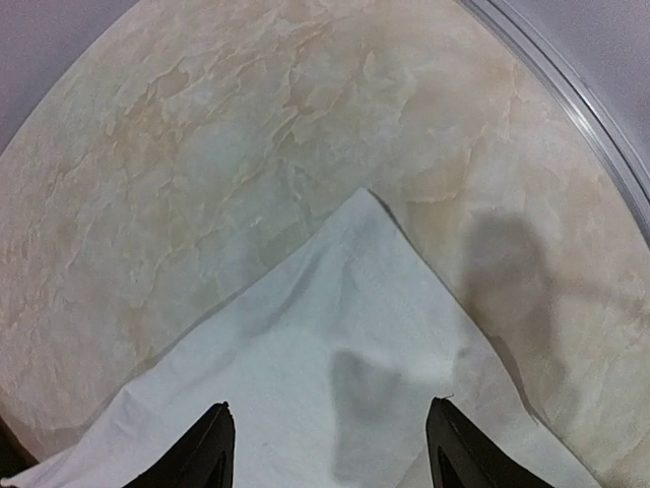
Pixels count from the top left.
**Question:** depth from camera for the surface at (x=304, y=464)
(in metres)
**Answer:** 0.160

**Question:** depth from camera for the surface at (x=174, y=107)
(in metres)
**Answer:** 0.204

**Question:** depth from camera for the surface at (x=157, y=264)
(in metres)
**Answer:** 0.192

**Question:** depth from camera for the surface at (x=558, y=115)
(in metres)
**Answer:** 0.154

**Question:** depth from camera for the surface at (x=337, y=136)
(in metres)
**Answer:** 0.178

**Question:** depth from camera for the surface at (x=41, y=241)
(in metres)
**Answer:** 0.223

**Question:** What's the distance from my viewpoint to the surface at (x=500, y=76) in metres?
**Answer:** 0.163

**Question:** How long would a straight line from the surface at (x=558, y=115) to the surface at (x=304, y=464) be in metres?
**Answer:** 0.236

